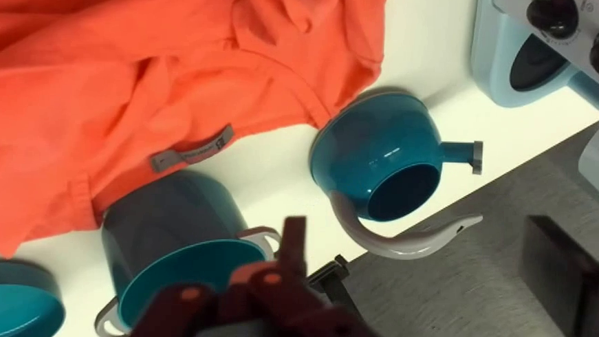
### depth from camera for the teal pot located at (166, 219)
36.6 cm.

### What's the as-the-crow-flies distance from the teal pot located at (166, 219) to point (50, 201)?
7.8 cm.

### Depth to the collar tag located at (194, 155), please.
38.6 cm.

